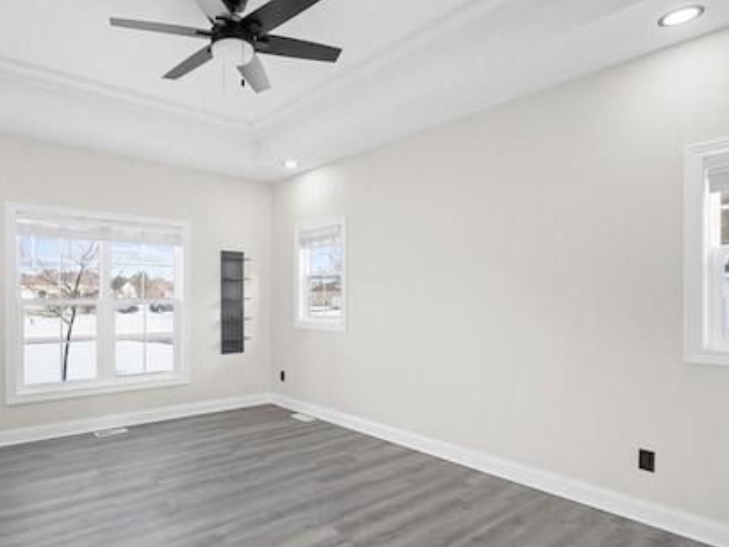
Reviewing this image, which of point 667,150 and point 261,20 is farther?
point 667,150

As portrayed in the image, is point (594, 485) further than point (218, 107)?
No

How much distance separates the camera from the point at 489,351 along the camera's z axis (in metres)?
3.74

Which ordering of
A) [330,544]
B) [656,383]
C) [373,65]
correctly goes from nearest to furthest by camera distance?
[330,544] < [656,383] < [373,65]

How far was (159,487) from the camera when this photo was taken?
2943 millimetres

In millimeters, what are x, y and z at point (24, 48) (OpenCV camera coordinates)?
(-2301, -1518, 3051)

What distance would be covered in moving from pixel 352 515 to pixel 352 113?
2981 millimetres

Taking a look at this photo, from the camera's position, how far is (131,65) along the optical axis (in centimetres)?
338

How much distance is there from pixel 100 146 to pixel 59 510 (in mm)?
3128

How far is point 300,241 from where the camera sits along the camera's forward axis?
5.38m

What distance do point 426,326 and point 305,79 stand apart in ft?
7.19

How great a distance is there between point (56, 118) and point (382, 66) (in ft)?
8.40

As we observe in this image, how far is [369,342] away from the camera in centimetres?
459

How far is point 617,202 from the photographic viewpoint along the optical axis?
3218 millimetres

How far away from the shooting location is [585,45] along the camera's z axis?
9.87 ft

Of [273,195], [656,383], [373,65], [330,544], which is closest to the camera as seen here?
[330,544]

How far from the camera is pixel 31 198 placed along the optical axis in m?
3.86

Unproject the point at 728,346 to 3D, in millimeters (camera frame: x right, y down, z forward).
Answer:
(1874, 402, 2886)

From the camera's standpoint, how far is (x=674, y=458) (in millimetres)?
2932

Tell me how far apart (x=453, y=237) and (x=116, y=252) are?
10.3ft

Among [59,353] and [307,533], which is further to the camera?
[59,353]

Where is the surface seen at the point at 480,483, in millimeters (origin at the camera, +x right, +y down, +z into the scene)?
(769, 1457, 3417)

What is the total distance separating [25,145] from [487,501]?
4548 mm
